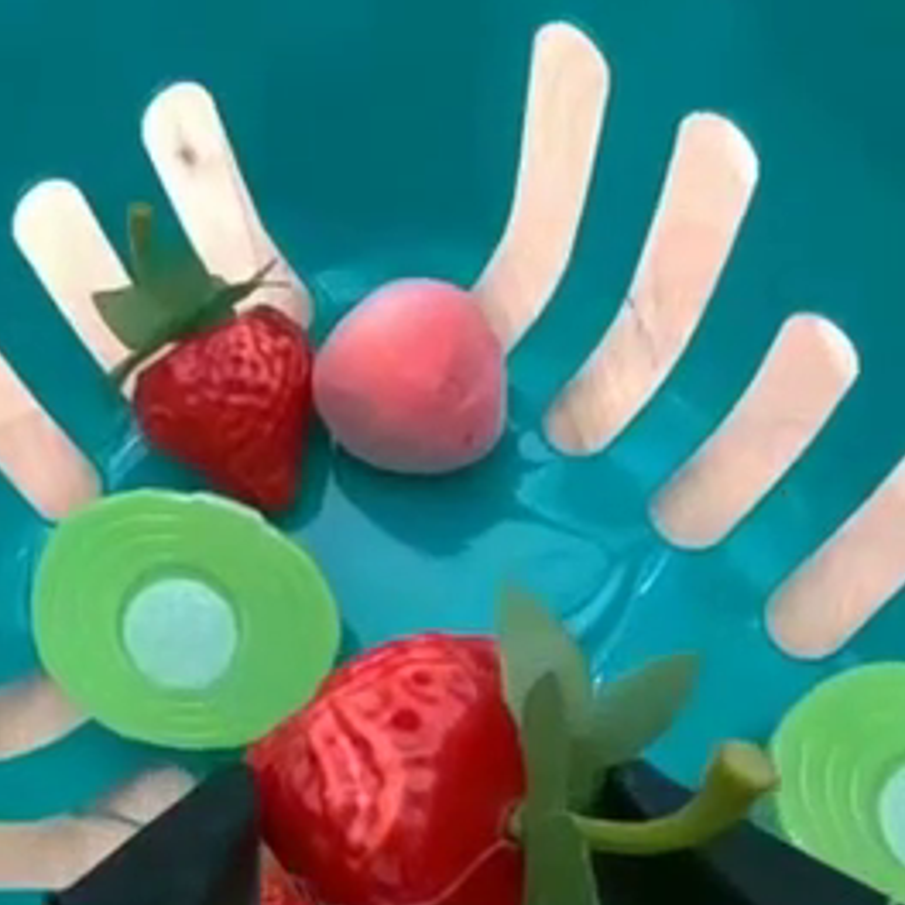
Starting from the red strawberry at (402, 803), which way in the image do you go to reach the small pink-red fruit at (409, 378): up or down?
Up
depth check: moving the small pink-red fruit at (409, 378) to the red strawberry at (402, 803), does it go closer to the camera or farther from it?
Closer
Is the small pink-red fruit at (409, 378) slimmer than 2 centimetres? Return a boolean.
False
